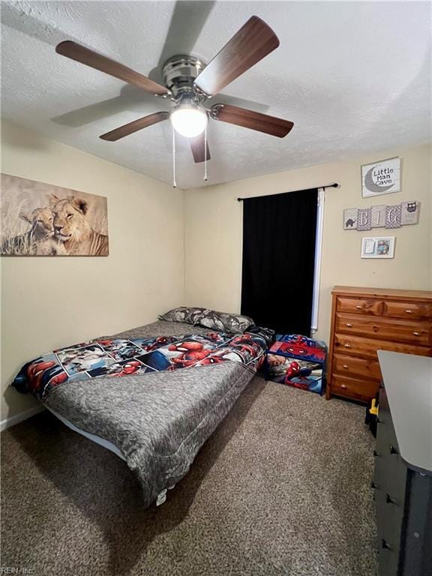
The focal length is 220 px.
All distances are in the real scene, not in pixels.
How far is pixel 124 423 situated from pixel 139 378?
1.59ft

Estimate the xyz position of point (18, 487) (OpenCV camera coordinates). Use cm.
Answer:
(-125, 126, 141)

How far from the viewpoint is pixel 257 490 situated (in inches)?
54.6

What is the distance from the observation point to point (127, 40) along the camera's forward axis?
1.13 m

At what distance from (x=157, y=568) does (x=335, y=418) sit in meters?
1.66

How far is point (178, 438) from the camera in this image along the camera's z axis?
123 centimetres

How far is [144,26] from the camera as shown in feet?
3.46

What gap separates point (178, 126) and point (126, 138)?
99 cm

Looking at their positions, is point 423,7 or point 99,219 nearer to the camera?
point 423,7

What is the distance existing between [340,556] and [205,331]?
2.06m

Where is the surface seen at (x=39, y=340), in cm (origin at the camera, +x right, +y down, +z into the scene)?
(-167, 50, 209)

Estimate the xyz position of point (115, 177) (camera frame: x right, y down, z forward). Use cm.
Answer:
(-117, -129, 259)

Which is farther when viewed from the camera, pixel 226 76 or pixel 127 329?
pixel 127 329

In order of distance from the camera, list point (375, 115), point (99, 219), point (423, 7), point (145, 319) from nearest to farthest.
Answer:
1. point (423, 7)
2. point (375, 115)
3. point (99, 219)
4. point (145, 319)

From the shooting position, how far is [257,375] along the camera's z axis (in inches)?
109

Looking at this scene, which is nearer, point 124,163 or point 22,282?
point 22,282

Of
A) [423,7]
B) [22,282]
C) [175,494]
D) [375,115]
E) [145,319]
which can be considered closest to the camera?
[423,7]

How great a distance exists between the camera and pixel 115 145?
6.98 ft

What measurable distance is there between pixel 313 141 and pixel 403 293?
1611mm

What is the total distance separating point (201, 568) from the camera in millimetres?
1042

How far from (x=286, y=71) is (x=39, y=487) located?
2.96m

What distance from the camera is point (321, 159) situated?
2414mm

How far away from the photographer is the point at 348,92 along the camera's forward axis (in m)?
1.44
